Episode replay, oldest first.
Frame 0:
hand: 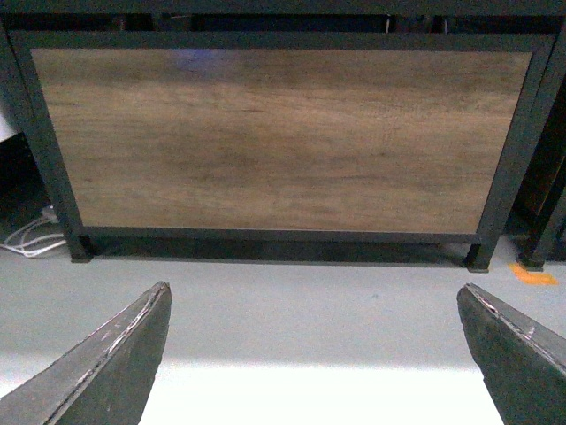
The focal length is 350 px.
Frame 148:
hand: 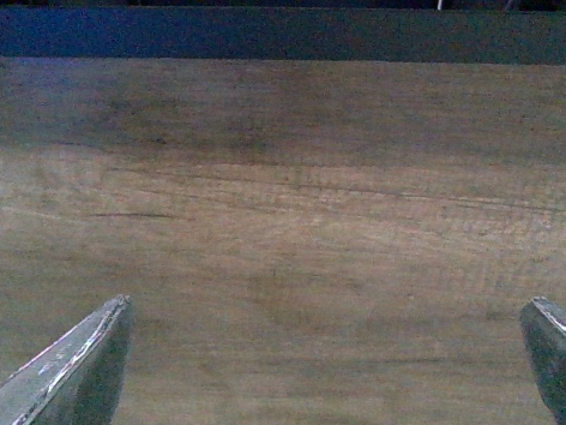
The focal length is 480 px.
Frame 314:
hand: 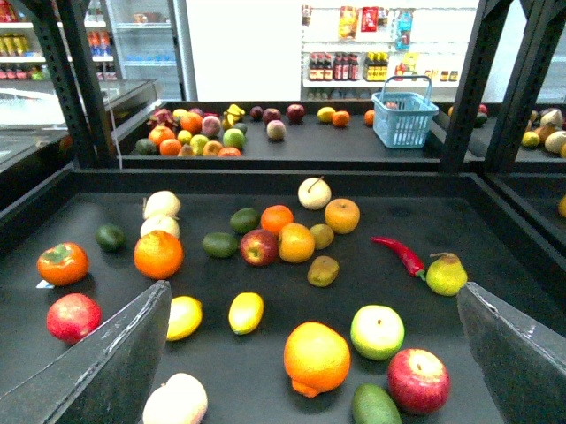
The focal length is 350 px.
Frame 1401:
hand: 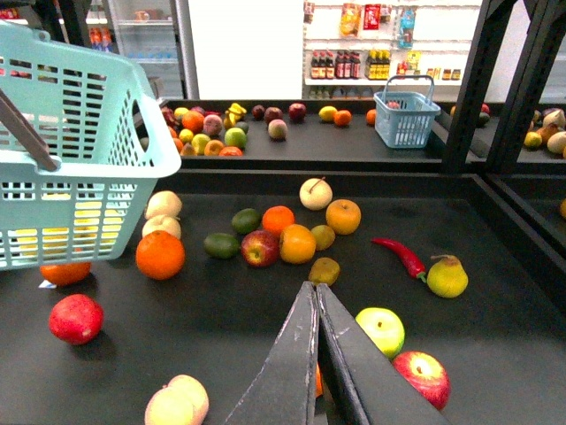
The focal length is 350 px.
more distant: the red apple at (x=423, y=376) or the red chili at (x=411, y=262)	The red chili.
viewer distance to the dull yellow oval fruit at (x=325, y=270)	715 millimetres.
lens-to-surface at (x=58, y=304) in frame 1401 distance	581 millimetres.
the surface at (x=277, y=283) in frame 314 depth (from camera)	728 millimetres.
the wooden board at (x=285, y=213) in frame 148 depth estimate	326 millimetres.
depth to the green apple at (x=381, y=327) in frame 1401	560 millimetres.
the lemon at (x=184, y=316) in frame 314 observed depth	595 millimetres.
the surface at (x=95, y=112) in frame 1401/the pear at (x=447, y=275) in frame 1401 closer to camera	The surface at (x=95, y=112) in frame 1401.
